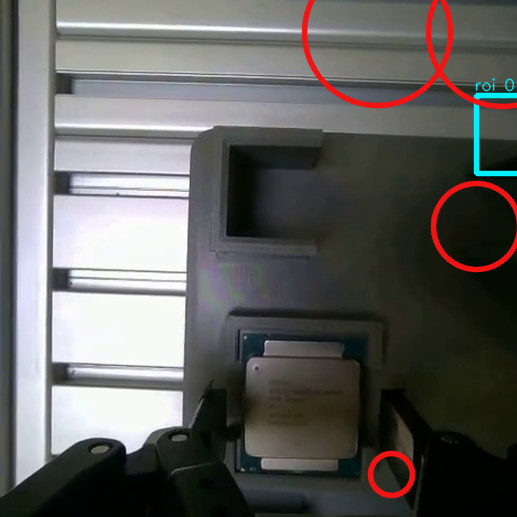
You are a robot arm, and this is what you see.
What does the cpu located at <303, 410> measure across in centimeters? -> ~4.3 centimetres
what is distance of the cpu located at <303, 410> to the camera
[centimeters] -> ~15.9 centimetres
